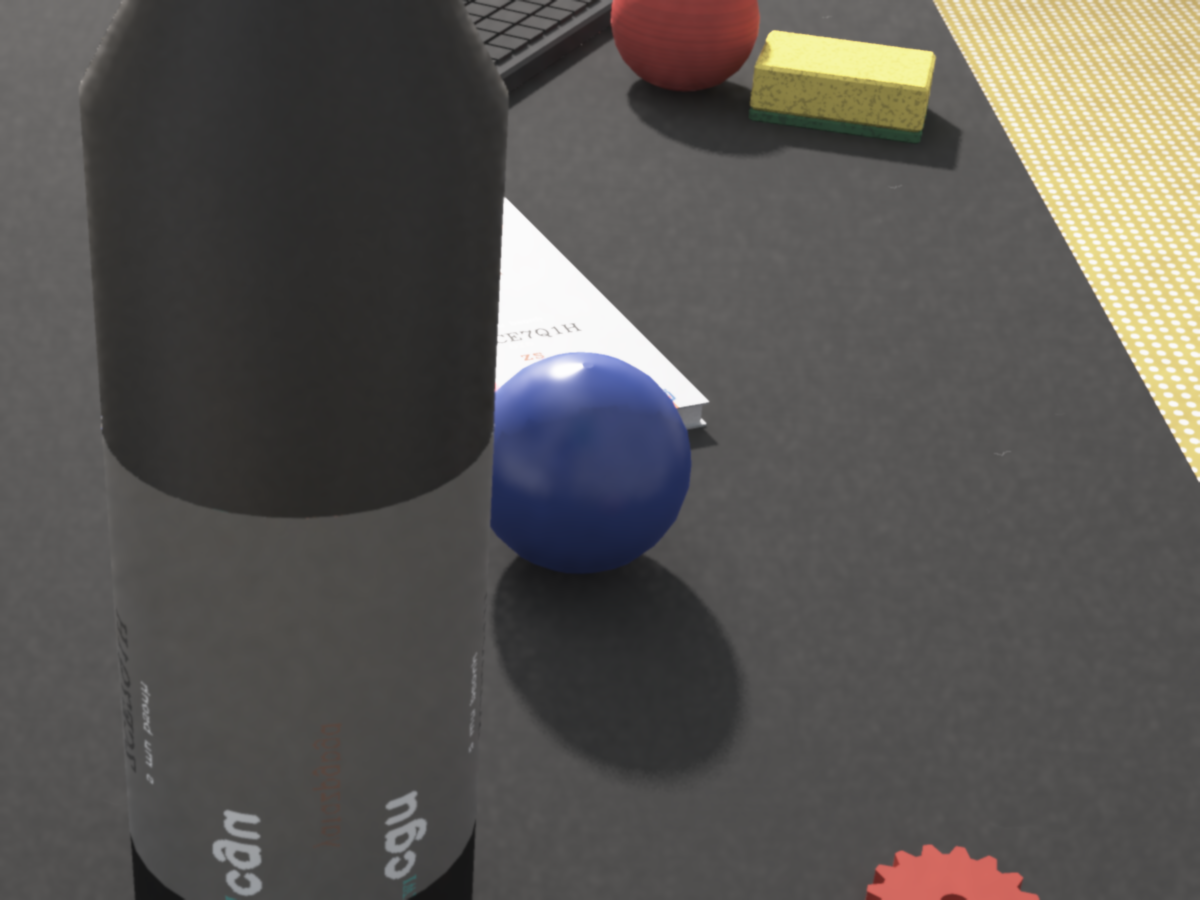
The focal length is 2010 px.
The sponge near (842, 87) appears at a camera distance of 1036 mm.
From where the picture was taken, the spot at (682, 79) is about 1060 mm away.
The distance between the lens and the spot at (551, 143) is 1011 mm.
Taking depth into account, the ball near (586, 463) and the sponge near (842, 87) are 461 mm apart.
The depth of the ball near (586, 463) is 637 mm.
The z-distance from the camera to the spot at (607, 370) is 655 mm.
